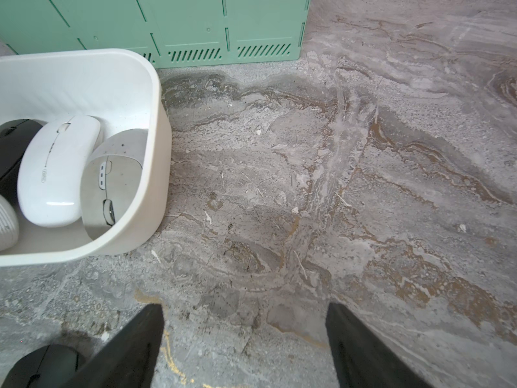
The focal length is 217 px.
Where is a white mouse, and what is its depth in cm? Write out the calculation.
Location: (55, 167)
Edges: (42, 226), (67, 118)
Size in pixels = sqrt((67 - 42)^2 + (226 - 118)^2) = 111 px
Physical size ≈ 10.2 cm
Depth = focal length * physical size / size in pixels = 217 * 10.2 / 111 = 19.9 cm
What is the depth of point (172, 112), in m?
0.245
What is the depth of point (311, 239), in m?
0.192
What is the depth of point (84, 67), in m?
0.202
